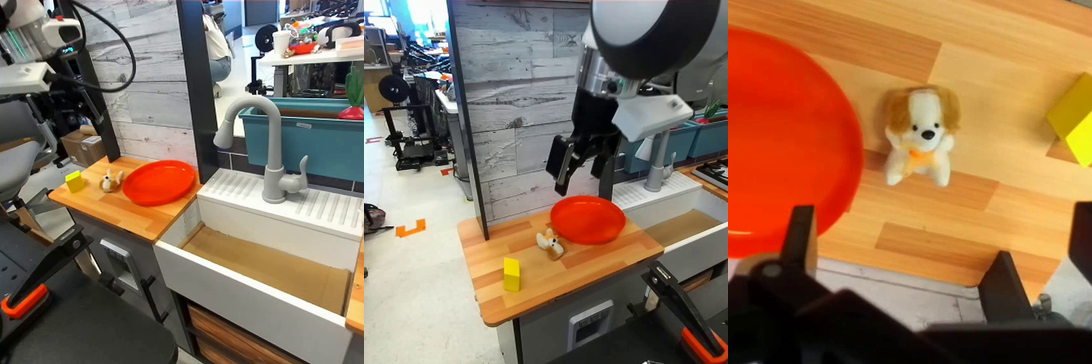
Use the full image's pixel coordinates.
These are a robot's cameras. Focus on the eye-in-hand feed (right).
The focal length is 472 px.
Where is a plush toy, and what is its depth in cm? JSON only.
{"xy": [923, 140], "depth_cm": 32.2}
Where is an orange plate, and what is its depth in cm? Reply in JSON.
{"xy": [731, 136], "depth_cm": 33.9}
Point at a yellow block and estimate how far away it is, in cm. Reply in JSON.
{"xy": [1088, 119], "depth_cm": 29.6}
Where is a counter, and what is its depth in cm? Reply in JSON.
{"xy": [1001, 90], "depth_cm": 32.8}
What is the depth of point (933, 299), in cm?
40.2
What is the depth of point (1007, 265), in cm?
38.5
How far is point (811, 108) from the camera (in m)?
0.33
